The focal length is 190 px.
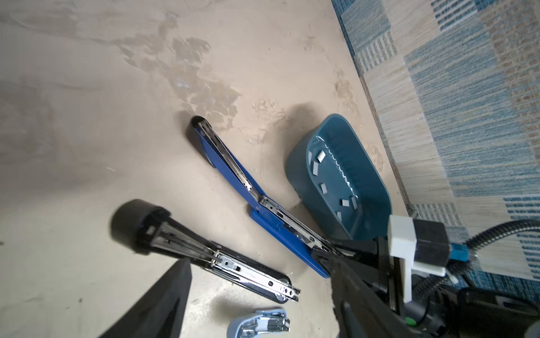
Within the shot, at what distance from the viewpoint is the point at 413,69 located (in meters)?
0.526

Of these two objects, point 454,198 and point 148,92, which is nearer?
point 148,92

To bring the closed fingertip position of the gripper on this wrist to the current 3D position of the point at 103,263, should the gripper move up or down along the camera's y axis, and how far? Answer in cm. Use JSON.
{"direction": "down", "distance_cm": 4.5}

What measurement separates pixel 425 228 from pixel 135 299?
30.3cm

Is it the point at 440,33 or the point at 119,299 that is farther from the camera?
the point at 440,33

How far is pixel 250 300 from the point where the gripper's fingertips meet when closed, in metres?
0.216

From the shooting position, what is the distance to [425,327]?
0.217 meters

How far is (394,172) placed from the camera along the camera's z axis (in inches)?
24.98

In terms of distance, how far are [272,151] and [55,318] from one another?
30.5 centimetres

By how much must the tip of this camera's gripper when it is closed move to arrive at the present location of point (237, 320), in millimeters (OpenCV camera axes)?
(-24, 120, 125)

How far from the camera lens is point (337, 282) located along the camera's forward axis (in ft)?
0.304

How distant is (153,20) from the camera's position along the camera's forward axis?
270 millimetres

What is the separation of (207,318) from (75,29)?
1.173ft

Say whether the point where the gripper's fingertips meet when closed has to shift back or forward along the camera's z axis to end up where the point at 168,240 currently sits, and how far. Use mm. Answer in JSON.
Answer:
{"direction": "forward", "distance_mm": 38}

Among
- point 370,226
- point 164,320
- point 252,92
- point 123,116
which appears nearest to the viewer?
point 164,320

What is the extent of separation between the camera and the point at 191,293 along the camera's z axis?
0.229 metres

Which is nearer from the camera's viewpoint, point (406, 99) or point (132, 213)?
point (132, 213)

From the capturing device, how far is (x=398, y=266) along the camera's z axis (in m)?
0.222

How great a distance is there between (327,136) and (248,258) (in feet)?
0.907

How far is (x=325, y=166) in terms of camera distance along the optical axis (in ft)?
1.329

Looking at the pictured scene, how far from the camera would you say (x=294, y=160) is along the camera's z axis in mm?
318

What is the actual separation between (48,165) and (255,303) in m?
0.285

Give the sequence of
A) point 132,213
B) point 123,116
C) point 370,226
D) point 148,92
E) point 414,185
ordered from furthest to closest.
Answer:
point 414,185 → point 370,226 → point 148,92 → point 123,116 → point 132,213

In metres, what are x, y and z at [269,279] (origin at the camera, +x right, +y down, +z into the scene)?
(0.013, 0.147, 0.257)

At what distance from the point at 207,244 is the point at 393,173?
0.667 metres

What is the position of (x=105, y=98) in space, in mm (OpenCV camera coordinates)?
(-179, -70, 221)

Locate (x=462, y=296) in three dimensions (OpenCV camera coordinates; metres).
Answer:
(0.232, 0.141, 0.215)
